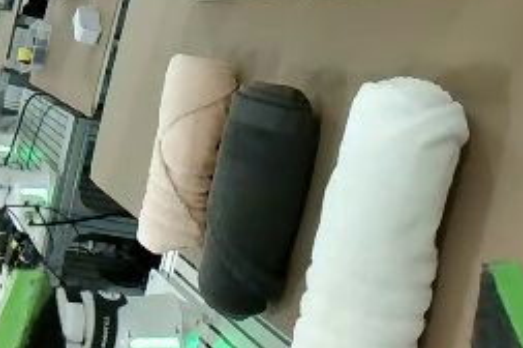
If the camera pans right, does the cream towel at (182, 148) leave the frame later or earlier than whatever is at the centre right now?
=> earlier
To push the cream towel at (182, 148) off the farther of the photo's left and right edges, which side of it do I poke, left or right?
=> left
